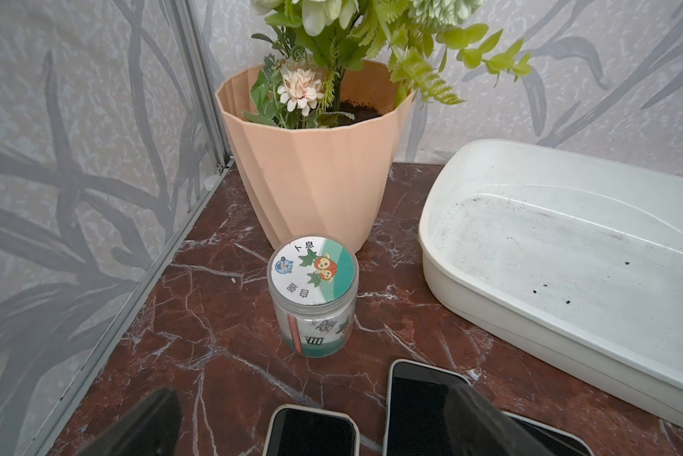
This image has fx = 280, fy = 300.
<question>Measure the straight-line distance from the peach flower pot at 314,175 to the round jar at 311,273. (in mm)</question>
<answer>approx 81 mm</answer>
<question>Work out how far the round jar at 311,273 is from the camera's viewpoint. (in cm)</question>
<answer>Depth: 25.1 cm.</answer>
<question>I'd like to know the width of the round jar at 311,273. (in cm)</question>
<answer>It's about 7.1 cm across.</answer>
